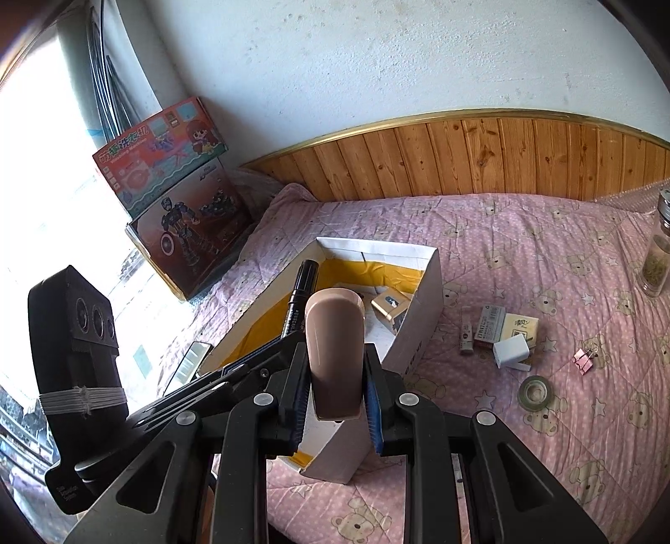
- Find the pink stapler in the camera frame (x right, y forward, z up) and report its coordinates in cm.
= (0.0, 9.7, -2.0)
- What is the position of the tape roll in cm, measured from the camera along the axes x right, y forward, z up?
= (25.6, 22.9, -14.0)
- Determine the 3D coordinates of the white charger in the camera frame, defined as x right, y forward, z up, and express them in cm.
= (21.2, 24.8, -8.5)
- Identify the yellow packet and give its position relative to the camera as x, y, z in cm, using the axes x right, y forward, z up.
= (25.3, 27.7, -6.1)
